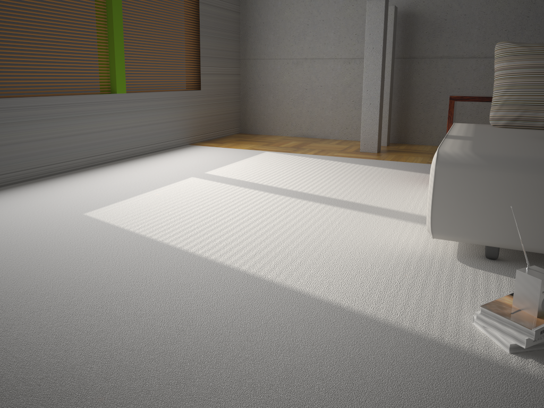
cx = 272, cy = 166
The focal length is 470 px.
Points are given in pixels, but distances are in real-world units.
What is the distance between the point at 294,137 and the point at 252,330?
17.0 ft

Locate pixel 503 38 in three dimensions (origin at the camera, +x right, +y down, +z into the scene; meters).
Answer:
(2.70, -1.49, 5.47)

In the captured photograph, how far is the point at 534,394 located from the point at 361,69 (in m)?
5.29

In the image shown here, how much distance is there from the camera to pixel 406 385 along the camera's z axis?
4.32ft

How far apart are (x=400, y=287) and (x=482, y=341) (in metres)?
0.43

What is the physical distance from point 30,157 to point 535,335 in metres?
3.66

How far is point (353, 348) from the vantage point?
150 centimetres

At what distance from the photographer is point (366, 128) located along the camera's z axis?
5.34 meters

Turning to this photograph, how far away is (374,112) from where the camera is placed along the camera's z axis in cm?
528

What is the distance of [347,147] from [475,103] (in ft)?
5.36

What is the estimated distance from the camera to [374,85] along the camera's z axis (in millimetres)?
5225

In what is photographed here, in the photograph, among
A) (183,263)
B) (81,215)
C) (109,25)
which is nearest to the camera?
(183,263)

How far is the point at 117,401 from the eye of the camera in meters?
1.24

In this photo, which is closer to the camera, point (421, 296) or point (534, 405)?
point (534, 405)

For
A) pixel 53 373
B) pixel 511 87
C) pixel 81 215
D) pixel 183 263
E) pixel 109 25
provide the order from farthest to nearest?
pixel 109 25 > pixel 511 87 > pixel 81 215 > pixel 183 263 > pixel 53 373

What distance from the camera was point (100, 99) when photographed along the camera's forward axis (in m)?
4.41

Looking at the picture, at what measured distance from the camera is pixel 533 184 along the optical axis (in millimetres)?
2032

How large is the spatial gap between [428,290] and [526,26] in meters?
4.64

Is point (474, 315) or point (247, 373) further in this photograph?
point (474, 315)

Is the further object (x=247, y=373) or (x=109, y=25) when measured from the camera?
(x=109, y=25)

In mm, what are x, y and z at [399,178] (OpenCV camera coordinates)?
(1091, 105, 4009)

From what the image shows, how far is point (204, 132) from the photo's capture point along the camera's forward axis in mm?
6155

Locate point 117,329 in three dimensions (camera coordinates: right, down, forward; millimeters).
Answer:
(-524, 554, 1593)
